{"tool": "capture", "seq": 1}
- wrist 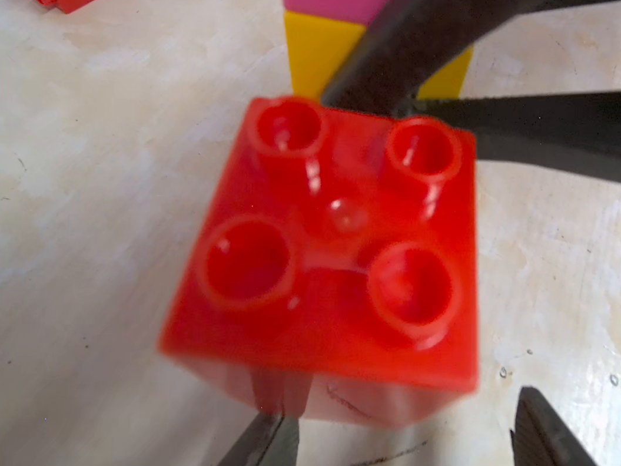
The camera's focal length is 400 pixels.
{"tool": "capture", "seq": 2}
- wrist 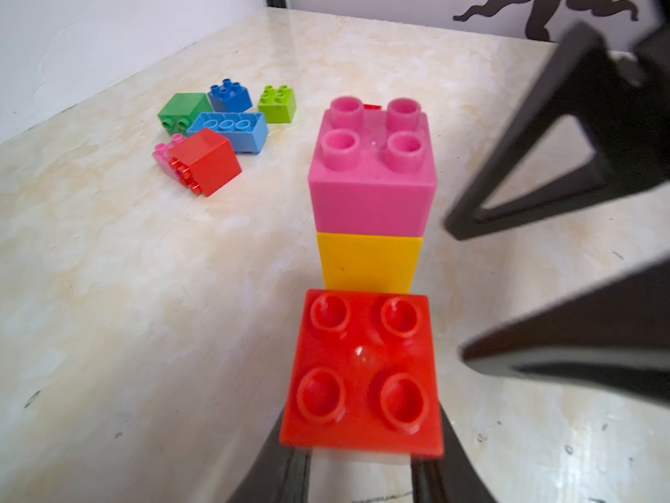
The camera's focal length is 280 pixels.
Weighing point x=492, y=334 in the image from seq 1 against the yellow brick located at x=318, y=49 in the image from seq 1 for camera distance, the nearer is the yellow brick located at x=318, y=49 in the image from seq 1.
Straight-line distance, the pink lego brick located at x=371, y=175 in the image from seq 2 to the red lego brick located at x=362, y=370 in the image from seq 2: 43 mm.
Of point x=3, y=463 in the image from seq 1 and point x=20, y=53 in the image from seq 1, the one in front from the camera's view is point x=3, y=463 in the image from seq 1.
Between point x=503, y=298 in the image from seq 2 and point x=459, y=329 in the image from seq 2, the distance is 36 mm.
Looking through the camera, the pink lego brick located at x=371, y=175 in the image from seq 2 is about 67 mm away.
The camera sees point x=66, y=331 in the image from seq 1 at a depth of 146 mm.
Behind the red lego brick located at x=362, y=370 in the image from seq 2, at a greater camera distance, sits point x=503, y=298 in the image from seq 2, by 103 mm.
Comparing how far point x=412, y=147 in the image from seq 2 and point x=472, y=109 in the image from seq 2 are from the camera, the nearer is point x=412, y=147 in the image from seq 2.
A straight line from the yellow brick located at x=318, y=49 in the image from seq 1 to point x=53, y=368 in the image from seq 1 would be 125 mm long.
